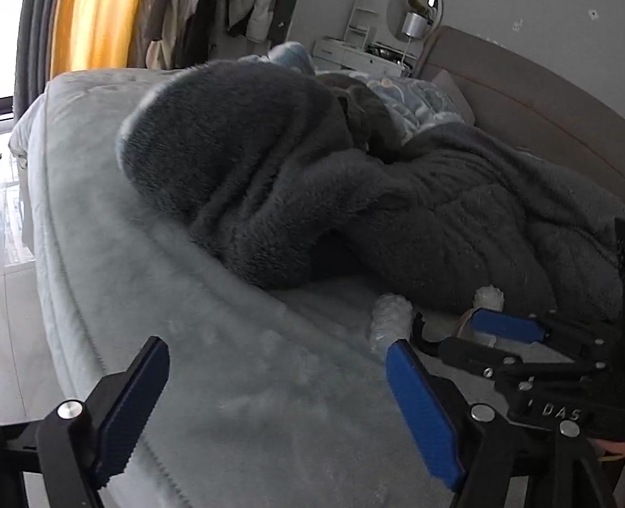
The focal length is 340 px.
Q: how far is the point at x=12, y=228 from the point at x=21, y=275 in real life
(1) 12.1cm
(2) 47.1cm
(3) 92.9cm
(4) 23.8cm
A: (4) 23.8cm
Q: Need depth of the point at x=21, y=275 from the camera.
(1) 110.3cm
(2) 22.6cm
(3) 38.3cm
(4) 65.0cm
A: (4) 65.0cm
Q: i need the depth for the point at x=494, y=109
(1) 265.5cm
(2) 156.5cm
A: (2) 156.5cm
